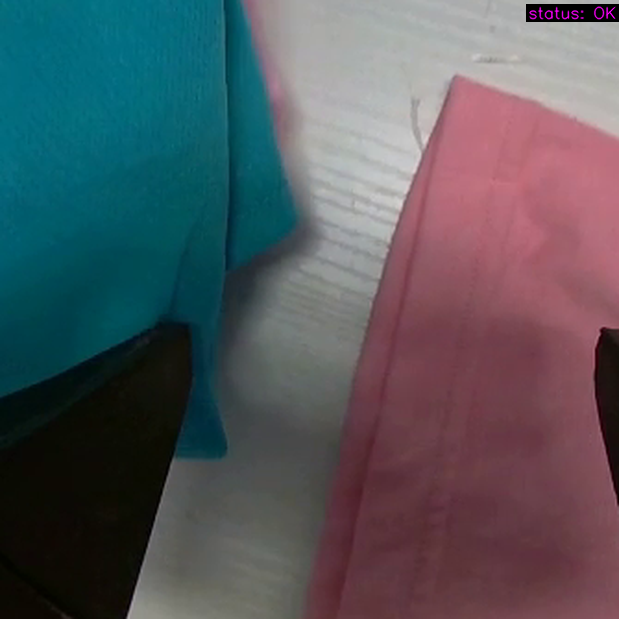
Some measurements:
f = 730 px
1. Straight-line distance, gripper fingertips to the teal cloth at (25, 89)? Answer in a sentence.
Measured from the fingertips, the teal cloth at (25, 89) is 8.3 cm away.
